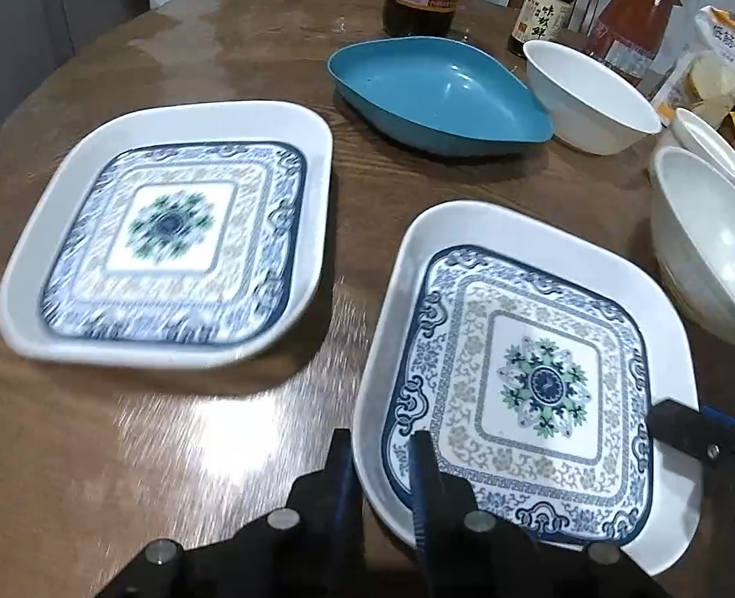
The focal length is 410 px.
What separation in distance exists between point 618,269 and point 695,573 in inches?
6.18

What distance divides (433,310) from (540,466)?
7.1 centimetres

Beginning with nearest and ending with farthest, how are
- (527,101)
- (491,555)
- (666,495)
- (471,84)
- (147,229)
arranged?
(491,555) → (666,495) → (147,229) → (527,101) → (471,84)

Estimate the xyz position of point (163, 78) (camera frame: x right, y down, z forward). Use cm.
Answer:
(-15.2, -16.8, 24.2)

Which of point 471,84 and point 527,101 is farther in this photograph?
point 471,84

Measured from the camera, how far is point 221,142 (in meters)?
0.194

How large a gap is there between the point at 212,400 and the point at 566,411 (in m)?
0.132

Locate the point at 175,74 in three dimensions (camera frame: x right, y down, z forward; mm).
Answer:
(-144, -170, 244)

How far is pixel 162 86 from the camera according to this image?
0.234m

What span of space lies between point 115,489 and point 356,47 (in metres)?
0.277

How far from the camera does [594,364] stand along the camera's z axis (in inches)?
5.96

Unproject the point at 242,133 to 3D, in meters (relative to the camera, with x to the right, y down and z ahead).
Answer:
(-0.066, -0.088, 0.194)

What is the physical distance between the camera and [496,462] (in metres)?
0.126

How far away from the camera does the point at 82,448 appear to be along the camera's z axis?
0.114 meters

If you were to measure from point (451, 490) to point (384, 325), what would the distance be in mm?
64

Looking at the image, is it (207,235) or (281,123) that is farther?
(281,123)

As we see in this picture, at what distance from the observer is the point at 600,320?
0.164 metres

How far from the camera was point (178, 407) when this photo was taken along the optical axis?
0.128 m

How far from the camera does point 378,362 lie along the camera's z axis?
0.131 m

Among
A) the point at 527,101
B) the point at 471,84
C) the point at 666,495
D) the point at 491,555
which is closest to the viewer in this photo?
the point at 491,555

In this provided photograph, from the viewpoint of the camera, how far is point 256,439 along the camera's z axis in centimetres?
12.7

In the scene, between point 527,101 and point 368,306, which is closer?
point 368,306

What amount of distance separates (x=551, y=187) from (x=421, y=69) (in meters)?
0.127
